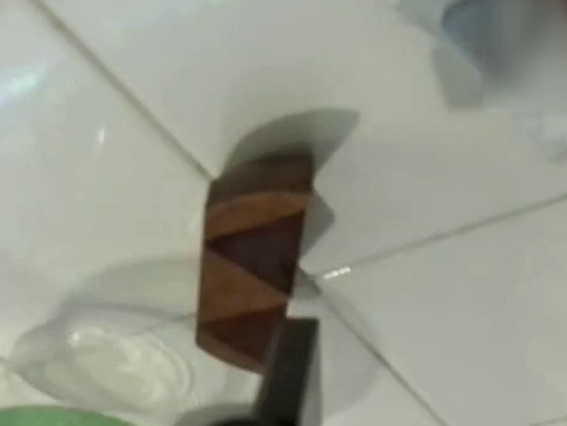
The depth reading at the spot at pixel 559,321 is 26cm.
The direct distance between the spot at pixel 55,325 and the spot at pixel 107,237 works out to 5cm.
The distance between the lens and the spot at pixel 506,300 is 25cm.
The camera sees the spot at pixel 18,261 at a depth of 25cm.
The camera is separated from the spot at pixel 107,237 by 24cm.
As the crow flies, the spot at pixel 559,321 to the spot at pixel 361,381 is 7cm.
